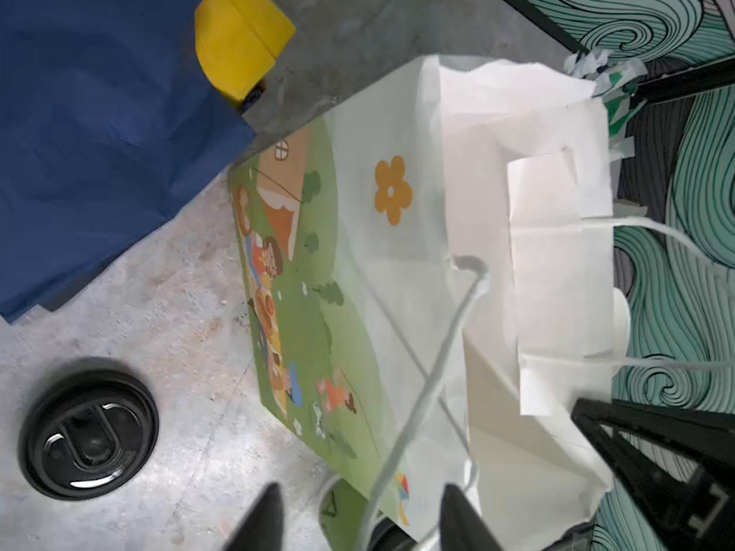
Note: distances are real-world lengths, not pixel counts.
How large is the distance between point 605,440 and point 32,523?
40.6 cm

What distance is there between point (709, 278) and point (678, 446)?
0.641 m

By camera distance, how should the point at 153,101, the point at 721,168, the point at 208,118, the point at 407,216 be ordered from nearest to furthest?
1. the point at 407,216
2. the point at 153,101
3. the point at 208,118
4. the point at 721,168

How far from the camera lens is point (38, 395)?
11.39 inches

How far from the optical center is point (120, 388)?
30.5 centimetres

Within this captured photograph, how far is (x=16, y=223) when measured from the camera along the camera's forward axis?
214 mm

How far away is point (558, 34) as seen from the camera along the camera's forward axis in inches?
24.62

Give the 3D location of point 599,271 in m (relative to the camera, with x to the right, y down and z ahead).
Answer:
(0.128, -0.002, 0.219)

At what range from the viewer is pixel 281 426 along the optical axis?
0.397 m

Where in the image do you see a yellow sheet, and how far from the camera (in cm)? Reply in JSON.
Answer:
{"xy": [240, 39], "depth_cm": 29.1}

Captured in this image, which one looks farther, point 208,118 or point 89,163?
point 208,118

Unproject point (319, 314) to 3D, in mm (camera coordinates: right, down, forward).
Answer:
(-27, 21, 219)

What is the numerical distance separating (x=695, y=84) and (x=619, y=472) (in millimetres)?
764

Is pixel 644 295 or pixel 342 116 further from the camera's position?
pixel 644 295

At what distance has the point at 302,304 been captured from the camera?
23.9 cm

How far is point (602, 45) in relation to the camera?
26.38 inches

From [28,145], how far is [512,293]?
29.6 cm

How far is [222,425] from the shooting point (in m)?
0.365
